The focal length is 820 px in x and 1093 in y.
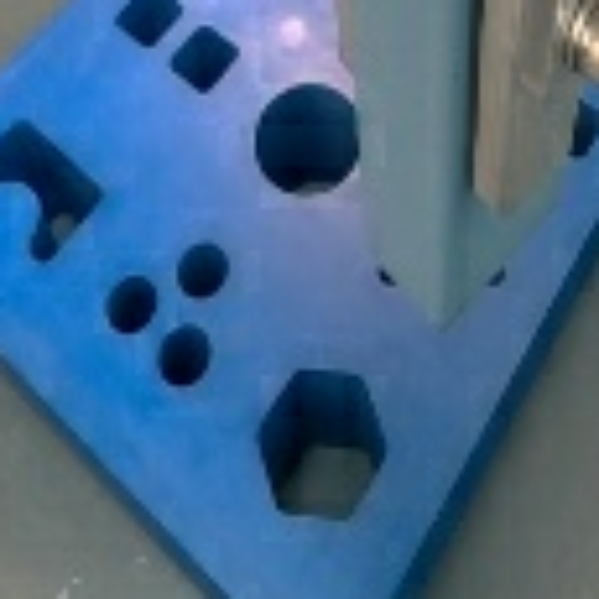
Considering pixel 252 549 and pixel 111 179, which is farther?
pixel 111 179

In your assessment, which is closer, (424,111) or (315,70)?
(424,111)

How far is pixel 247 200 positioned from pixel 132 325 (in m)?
0.055

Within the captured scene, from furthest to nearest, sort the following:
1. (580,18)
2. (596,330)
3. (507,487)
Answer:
1. (596,330)
2. (507,487)
3. (580,18)

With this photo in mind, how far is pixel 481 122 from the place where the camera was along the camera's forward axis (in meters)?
0.128

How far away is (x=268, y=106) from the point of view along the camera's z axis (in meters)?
0.334

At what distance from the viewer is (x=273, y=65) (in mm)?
341

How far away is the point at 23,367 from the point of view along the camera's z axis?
296 mm

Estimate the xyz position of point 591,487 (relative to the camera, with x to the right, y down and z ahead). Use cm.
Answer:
(11.4, 5.5, 30.8)

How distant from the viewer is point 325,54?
34.0cm

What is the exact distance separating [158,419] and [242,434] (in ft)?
0.094

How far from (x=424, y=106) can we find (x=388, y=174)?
2.1cm

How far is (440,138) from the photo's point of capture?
131 millimetres

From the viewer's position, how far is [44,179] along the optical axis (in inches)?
14.25

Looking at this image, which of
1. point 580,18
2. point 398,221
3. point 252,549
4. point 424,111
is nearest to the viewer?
point 580,18

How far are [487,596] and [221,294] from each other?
0.128 metres

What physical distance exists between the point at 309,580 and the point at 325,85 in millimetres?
153

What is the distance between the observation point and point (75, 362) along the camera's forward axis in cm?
29.5

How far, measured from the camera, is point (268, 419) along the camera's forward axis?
11.10 inches

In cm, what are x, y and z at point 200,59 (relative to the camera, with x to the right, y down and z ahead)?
(-4.2, -7.9, 36.1)

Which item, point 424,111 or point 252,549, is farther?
point 252,549

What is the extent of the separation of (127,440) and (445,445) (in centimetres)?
10.6

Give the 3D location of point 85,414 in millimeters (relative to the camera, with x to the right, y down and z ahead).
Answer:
(-71, 29, 287)
